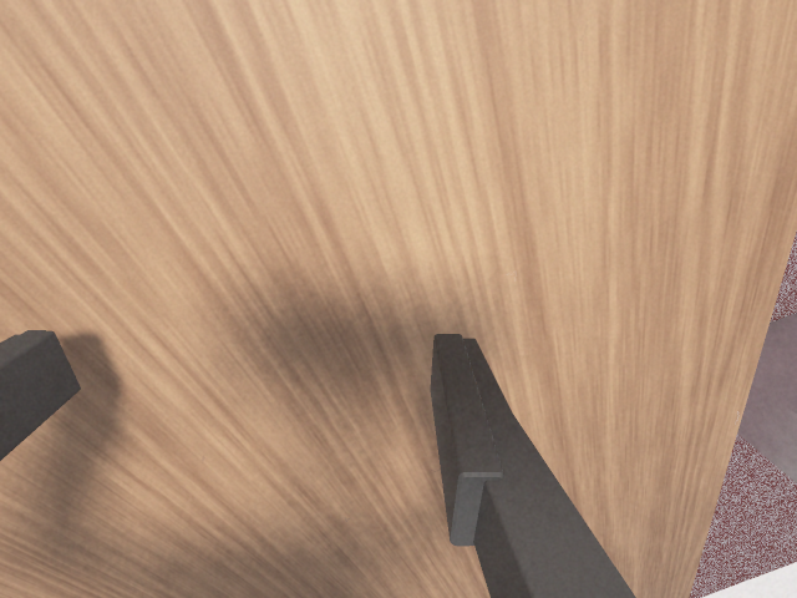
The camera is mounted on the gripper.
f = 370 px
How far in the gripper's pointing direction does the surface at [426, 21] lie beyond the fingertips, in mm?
25 mm.
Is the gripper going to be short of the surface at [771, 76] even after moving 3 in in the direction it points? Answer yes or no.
No.
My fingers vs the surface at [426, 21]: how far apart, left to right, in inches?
1.7 in right.
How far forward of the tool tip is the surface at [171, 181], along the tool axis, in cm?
1.7 cm.
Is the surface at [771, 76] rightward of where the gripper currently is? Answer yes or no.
Yes.
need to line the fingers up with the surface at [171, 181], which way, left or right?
Left.
